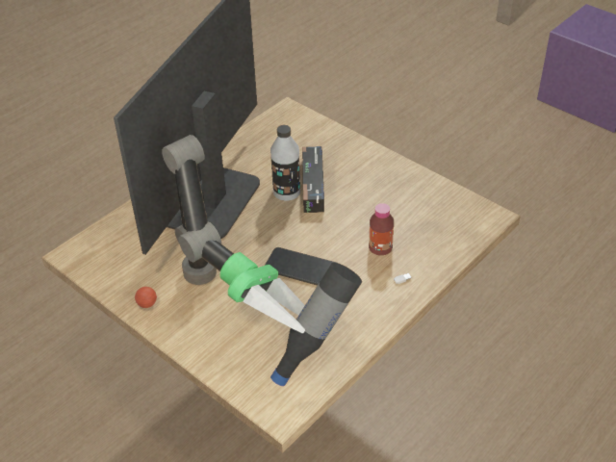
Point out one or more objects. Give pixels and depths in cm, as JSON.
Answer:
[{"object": "phone", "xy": [298, 265], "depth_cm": 180.5}]

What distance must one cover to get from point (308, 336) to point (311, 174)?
0.590 m

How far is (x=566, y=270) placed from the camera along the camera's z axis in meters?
2.700

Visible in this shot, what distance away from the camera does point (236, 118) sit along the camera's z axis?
6.514 ft

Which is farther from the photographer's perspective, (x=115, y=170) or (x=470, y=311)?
(x=115, y=170)

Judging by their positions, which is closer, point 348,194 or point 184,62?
point 184,62

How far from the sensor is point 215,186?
74.74 inches

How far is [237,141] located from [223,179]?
0.215 metres

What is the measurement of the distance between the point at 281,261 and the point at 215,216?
203mm

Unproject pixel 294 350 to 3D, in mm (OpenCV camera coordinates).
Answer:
(-23, 201, 1476)

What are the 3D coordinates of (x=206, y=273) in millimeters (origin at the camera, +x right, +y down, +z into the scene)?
(-204, 86, 1762)

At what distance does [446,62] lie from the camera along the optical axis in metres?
3.549

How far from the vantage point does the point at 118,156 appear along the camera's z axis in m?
3.150

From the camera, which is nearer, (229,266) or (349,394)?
(229,266)

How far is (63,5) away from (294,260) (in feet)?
8.564

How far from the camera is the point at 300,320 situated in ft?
4.801

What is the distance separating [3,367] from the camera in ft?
8.119

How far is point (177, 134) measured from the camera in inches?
68.01
